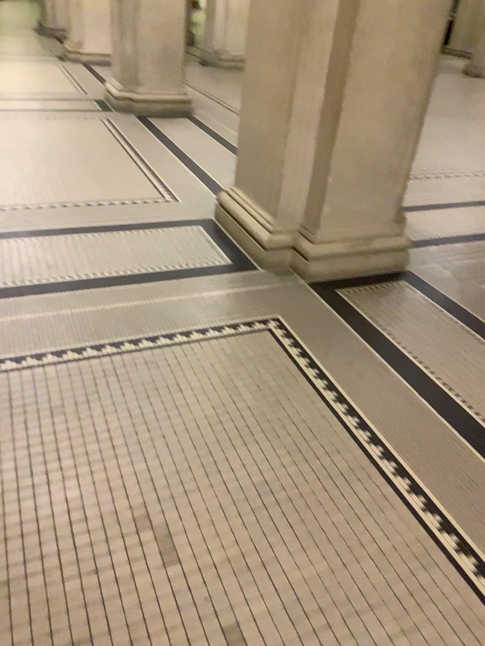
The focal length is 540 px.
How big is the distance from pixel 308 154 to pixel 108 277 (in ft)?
4.18

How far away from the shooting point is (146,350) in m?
2.37

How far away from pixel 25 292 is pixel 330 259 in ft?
5.40

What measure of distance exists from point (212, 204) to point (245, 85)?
93 cm

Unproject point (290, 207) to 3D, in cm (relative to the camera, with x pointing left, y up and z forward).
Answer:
(-28, 62, 306)

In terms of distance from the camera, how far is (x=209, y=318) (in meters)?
2.62

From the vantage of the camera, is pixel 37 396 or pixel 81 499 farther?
pixel 37 396

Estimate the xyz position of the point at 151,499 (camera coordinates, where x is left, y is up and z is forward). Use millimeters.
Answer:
(283, -579, 1690)

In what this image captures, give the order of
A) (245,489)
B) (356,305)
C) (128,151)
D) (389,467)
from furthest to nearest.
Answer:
(128,151) > (356,305) > (389,467) > (245,489)

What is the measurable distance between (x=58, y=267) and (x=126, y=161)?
6.62 ft

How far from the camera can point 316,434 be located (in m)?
2.01

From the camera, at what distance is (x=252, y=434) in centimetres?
198

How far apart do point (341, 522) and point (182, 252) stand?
1.98m

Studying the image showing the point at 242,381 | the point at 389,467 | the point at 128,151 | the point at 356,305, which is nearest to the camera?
the point at 389,467

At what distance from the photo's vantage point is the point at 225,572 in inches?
59.1

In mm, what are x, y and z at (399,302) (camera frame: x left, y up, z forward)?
(-870, 73, 2965)

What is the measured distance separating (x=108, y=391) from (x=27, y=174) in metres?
2.76

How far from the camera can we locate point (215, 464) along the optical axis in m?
1.84

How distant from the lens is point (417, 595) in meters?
1.50

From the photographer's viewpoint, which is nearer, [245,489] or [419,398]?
[245,489]

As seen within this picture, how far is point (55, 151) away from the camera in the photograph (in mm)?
4715

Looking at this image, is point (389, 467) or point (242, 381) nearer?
point (389, 467)

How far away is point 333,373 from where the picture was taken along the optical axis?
2352 millimetres
